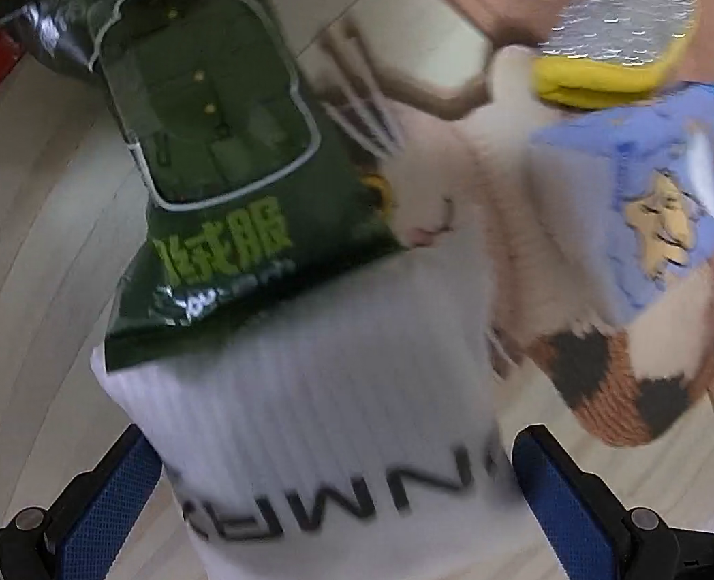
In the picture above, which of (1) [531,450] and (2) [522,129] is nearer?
(1) [531,450]

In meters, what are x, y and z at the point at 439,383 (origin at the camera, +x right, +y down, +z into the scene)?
(0.018, 0.020, 0.089)

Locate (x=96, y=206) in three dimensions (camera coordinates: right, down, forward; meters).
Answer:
(-0.070, -0.023, 0.096)

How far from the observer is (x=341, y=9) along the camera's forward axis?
0.315 ft

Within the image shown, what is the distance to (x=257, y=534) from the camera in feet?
0.28

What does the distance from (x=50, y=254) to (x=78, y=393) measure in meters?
0.04

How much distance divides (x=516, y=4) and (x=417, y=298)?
0.10 metres

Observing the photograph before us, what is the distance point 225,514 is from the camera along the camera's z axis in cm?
8.5

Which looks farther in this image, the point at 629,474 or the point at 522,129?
the point at 629,474

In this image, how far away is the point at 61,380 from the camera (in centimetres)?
10.4

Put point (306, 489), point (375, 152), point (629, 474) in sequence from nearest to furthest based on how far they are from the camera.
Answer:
point (306, 489) → point (375, 152) → point (629, 474)

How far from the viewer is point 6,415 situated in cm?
10.1

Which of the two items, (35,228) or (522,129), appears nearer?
(35,228)

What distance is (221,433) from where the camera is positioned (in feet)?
0.28

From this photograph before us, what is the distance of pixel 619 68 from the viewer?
11.4cm

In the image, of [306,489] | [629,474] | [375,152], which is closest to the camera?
[306,489]

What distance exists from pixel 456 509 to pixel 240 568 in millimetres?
56

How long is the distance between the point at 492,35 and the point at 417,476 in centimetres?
12.2

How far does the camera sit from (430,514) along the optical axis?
87 millimetres

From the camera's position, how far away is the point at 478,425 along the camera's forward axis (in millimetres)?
90

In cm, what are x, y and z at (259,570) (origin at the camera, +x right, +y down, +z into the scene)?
(-2.4, 7.0, 8.5)

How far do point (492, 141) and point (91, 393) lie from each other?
142 millimetres
